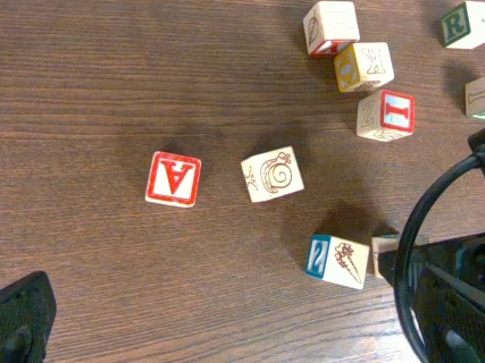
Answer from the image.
1. So is the snail-printed cube located at 270,169 left of the fingers, or right of them?
right
2. How much reach is still needed along the approach axis to get level with the snail-printed cube located at 270,169 in centimeters? Digits only.
14.6
